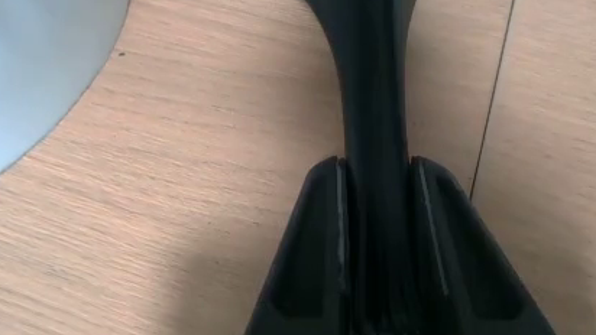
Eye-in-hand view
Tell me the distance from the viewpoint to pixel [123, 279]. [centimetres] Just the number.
14.0
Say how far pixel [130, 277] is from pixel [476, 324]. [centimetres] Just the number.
10.1
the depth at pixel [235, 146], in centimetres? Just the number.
16.1
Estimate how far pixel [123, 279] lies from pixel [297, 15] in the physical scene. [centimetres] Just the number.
11.4
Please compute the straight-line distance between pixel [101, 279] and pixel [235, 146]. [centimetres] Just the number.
5.7
